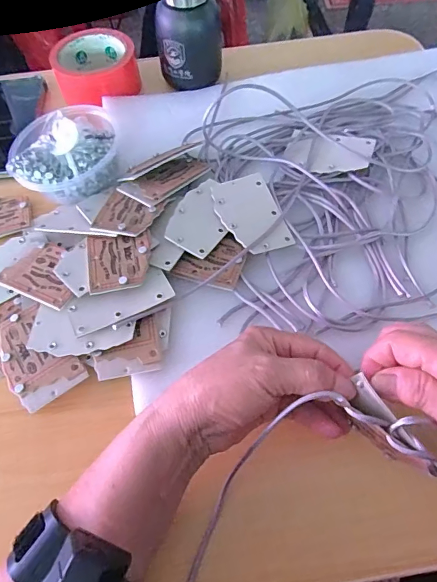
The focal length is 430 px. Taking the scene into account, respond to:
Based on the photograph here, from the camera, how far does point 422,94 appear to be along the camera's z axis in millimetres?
483

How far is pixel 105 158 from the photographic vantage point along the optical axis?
41.1 centimetres

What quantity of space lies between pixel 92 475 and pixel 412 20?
2154 millimetres

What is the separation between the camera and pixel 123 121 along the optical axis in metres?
0.481

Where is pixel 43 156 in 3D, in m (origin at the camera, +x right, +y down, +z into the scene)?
(-0.163, -0.126, 0.399)

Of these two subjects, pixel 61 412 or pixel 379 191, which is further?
pixel 379 191

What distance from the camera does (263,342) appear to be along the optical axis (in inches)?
10.99

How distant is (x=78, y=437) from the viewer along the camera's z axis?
1.075 feet

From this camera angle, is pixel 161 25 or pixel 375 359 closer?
pixel 375 359

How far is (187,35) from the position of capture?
18.55 inches

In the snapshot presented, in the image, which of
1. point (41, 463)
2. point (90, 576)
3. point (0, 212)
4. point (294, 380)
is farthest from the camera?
point (0, 212)

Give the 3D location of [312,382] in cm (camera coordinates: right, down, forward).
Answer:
(5.6, 5.4, 25.5)

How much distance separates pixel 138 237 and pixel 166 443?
0.188 m

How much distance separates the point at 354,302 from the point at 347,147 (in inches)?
6.64

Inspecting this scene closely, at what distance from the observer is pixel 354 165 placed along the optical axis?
41.7 cm

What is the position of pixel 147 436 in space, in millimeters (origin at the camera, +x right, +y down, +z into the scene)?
(-42, 86, 253)

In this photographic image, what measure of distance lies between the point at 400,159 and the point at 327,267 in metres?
0.152

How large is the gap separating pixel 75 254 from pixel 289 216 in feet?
0.644

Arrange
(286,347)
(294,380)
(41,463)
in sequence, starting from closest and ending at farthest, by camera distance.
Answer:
(294,380), (286,347), (41,463)

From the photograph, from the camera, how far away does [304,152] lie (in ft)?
1.422

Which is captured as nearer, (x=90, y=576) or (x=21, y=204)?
(x=90, y=576)

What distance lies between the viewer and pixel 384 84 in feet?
1.626

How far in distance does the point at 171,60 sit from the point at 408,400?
43.8cm
